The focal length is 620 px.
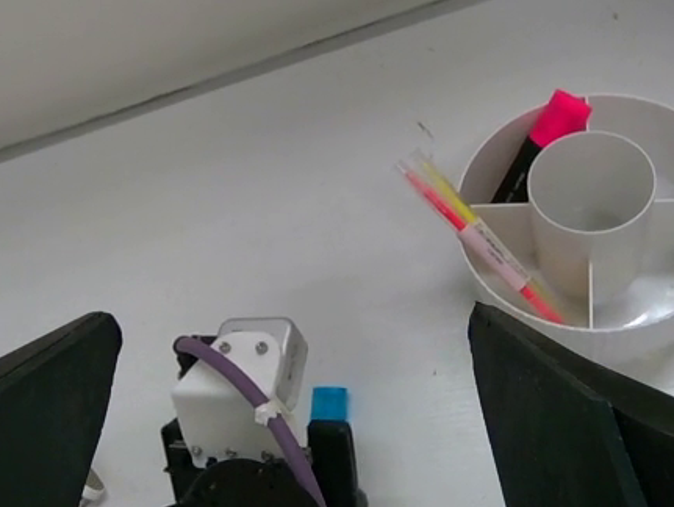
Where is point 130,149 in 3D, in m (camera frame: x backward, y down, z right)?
(-0.630, -0.108, -0.214)

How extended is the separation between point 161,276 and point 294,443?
0.329 m

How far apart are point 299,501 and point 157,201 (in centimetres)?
42.5

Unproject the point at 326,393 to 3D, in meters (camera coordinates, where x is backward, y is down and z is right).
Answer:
(-0.435, 0.098, -0.008)

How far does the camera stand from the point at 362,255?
0.488 m

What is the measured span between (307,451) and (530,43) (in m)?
0.386

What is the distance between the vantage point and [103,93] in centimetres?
65.6

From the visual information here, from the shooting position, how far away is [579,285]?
13.88 inches

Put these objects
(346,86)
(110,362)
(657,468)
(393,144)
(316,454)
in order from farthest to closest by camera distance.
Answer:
(346,86) → (393,144) → (316,454) → (110,362) → (657,468)

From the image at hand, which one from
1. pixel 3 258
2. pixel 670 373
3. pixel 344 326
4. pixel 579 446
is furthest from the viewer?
pixel 3 258

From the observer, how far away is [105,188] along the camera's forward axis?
24.33 inches

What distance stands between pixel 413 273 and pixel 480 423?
0.119 m

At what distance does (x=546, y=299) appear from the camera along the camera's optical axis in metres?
0.357

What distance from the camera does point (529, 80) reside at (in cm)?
50.5

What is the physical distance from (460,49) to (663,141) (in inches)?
8.85

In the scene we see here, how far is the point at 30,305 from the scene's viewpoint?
0.585 metres

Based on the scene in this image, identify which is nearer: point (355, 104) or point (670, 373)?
point (670, 373)

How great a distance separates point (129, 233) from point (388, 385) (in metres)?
0.296

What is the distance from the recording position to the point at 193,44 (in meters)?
0.609

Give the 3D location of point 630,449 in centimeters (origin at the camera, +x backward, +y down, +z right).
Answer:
(-7.5, 2.3, 3.5)

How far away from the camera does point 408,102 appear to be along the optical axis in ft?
1.756

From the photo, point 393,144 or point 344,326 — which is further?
point 393,144

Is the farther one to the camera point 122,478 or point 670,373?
point 122,478
